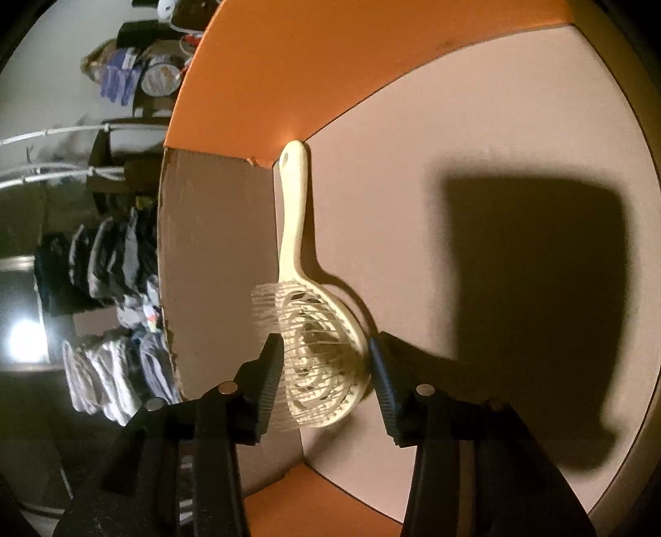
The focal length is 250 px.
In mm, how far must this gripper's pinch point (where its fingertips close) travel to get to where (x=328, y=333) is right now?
12

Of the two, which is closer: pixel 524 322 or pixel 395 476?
pixel 524 322

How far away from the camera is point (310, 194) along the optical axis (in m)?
0.160

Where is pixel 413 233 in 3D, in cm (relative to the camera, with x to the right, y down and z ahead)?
(3.9, -1.8, 10.7)

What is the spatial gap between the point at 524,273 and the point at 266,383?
102 mm

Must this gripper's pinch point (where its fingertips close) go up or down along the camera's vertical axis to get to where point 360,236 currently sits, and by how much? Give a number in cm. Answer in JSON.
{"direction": "up", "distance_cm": 5.6}

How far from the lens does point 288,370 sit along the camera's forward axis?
15.8cm

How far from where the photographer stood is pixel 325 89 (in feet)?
0.353

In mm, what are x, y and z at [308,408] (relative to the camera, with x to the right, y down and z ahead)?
(-10, 85, 147)

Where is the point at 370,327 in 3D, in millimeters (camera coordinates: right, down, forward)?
(24, 28, 130)

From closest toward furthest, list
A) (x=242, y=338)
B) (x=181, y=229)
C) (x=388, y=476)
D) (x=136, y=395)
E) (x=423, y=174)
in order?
(x=423, y=174), (x=388, y=476), (x=181, y=229), (x=242, y=338), (x=136, y=395)

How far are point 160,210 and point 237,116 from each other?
94 millimetres

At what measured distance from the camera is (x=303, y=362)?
0.150m

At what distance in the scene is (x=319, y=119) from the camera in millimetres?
135

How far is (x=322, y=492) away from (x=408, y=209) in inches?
9.00

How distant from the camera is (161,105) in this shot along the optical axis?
3.354 ft

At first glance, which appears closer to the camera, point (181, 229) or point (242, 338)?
point (181, 229)

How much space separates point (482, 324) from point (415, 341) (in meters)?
0.033

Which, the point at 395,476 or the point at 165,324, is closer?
the point at 395,476

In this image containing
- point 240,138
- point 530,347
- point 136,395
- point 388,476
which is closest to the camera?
point 530,347

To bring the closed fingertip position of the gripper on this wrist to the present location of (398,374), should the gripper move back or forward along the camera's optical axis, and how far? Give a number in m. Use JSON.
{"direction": "back", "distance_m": 0.043}

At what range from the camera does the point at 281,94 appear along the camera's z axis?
0.358 feet

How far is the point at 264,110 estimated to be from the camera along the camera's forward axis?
0.121 meters

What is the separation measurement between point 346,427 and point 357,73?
210 mm

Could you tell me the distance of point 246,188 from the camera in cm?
20.6

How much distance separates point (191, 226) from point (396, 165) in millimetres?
154

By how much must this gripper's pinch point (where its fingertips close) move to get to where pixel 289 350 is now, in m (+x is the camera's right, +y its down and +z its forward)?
(-0.023, 0.010, 0.024)
